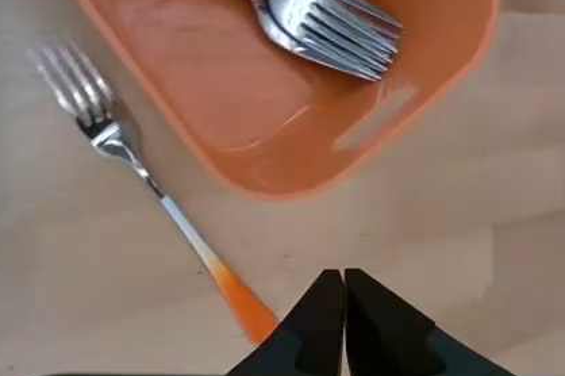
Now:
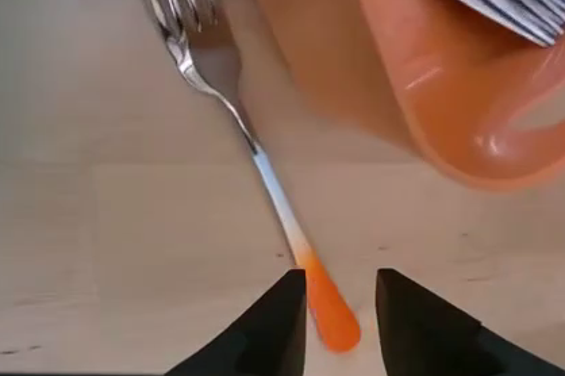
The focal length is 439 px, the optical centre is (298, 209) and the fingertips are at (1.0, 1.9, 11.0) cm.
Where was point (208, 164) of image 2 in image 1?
[126, 211]
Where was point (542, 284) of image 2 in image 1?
[445, 267]
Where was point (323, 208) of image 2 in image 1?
[229, 232]
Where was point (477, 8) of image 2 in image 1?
[316, 60]
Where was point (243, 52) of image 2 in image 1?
[142, 125]
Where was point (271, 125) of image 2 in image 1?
[170, 174]
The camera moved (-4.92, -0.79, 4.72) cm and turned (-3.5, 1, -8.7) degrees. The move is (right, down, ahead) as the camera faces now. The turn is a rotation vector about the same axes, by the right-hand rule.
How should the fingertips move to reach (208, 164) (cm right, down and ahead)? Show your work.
Match in image 1: (126, 211)
Lens distortion: small
Corrected for the turn = (126, 211) rotated by (3.5, -1, 8.7) degrees = (120, 157)
Parallax in x = 120 - 208 = -88 px
Pixels from centre = 120 - 298 = -178 px
Depth = (focal length * move right - pixels from centre * move ahead) / parallax = (439 * (-4.92) - (-178) * 4.72) / (-88) = (-2159.88 - (-840.16)) / (-88) = -1319.72 / (-88) = 15.0 cm
Right of the camera = (x - centre x) * depth / focal length = (208 - 298) * 15.0 / 439 = -3.1 cm
Down from the camera = (y - centre y) * depth / focal length = (164 - 209) * 15.0 / 439 = -1.5 cm
Offset = (right, down, depth) - fingertips = (-3.1, -1.5, 15.0) - (1.0, 1.9, 11.0) = (-4.1, -3.4, 4.0) cm
Between the fingers? no
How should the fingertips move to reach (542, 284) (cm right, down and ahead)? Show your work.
Match in image 1: (445, 267)
Lens distortion: small
Corrected for the turn = (445, 267) rotated by (3.5, -1, 8.7) degrees = (427, 260)
Parallax in x = 427 - 542 = -115 px
Pixels from centre = 427 - 298 = 129 px
Depth = (focal length * move right - pixels from centre * move ahead) / parallax = (439 * (-4.92) - 129 * 4.72) / (-115) = (-2159.88 - 608.88) / (-115) = -2768.76 / (-115) = 24.1 cm
Right of the camera = (x - centre x) * depth / focal length = (542 - 298) * 24.1 / 439 = 13.4 cm
Down from the camera = (y - centre y) * depth / focal length = (284 - 209) * 24.1 / 439 = 4.1 cm
Offset = (right, down, depth) - fingertips = (13.4, 4.1, 24.1) - (1.0, 1.9, 11.0) = (12.4, 2.2, 13.1) cm
Between the fingers? no
